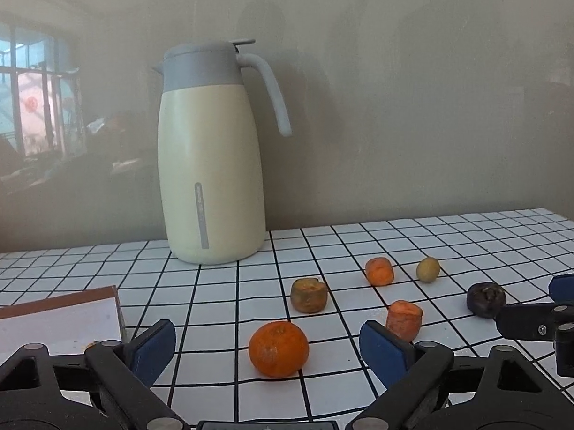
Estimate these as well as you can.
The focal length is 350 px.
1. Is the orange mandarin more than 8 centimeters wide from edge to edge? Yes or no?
No.
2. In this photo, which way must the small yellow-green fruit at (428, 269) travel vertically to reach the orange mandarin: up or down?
Down.
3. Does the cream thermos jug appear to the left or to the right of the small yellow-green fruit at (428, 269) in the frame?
Left.
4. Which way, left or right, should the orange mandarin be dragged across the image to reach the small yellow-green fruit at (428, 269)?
Right.
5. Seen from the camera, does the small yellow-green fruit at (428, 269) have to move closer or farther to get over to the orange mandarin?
Closer.
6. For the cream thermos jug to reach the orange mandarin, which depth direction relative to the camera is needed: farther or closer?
Closer.
